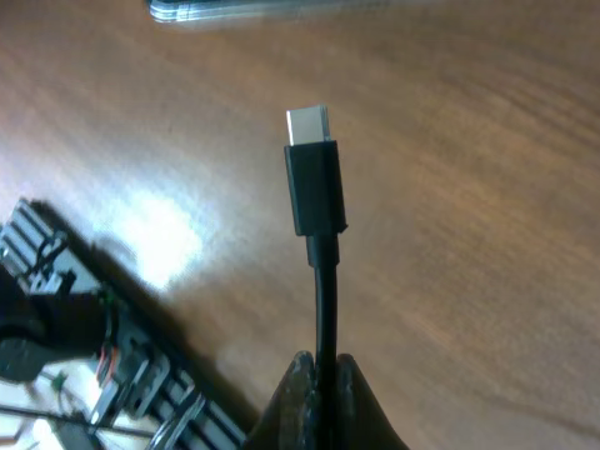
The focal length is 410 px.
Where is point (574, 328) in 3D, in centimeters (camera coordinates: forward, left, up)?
(25.5, -18.2, -6.9)

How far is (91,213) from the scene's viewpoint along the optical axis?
46.8cm

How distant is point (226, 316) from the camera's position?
14.73 inches

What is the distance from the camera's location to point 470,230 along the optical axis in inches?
11.49

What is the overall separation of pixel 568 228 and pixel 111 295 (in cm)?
39.5

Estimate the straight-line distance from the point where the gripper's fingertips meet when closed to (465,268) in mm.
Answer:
227

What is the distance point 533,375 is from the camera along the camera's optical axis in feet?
0.860

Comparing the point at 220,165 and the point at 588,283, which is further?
the point at 220,165

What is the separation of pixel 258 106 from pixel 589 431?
14.25 inches

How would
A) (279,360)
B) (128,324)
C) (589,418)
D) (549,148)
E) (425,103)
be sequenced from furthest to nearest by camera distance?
(128,324), (279,360), (425,103), (549,148), (589,418)

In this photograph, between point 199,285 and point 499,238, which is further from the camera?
point 199,285

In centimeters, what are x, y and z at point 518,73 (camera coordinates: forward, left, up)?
(29.2, -16.4, 11.4)

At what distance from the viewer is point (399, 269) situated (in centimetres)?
31.1

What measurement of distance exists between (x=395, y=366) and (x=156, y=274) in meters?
0.249

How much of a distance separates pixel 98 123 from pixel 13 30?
0.241 meters

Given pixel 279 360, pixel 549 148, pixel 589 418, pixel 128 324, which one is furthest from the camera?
pixel 128 324

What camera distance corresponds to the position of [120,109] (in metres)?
0.470

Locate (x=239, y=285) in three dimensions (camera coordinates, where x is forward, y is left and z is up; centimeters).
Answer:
(37.2, 5.4, -5.5)

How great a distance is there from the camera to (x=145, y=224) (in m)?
0.431

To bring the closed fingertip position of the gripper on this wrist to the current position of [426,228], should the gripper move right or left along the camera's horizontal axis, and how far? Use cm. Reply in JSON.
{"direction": "right", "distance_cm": 9.1}

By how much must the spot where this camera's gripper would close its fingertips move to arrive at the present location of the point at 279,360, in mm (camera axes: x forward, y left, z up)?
(251, 24, -80)

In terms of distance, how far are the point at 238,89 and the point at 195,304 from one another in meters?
0.211

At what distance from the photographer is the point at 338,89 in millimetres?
355

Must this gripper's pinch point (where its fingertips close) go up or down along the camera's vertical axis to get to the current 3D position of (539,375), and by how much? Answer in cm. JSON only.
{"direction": "down", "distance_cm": 6.7}

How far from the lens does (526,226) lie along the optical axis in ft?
0.903

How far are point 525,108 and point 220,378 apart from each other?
33.6 cm
